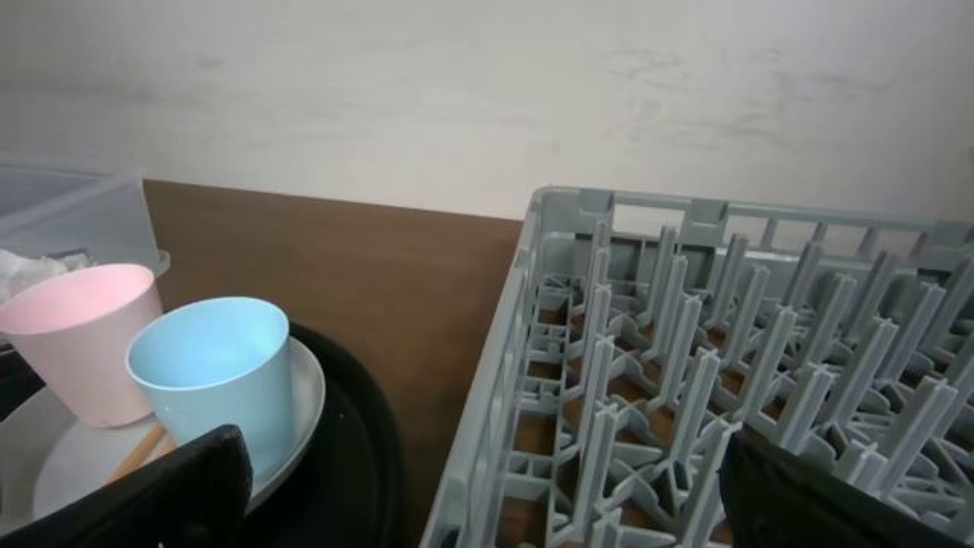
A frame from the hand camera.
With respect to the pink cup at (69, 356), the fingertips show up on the right side of the frame.
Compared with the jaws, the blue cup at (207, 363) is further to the left in the image.
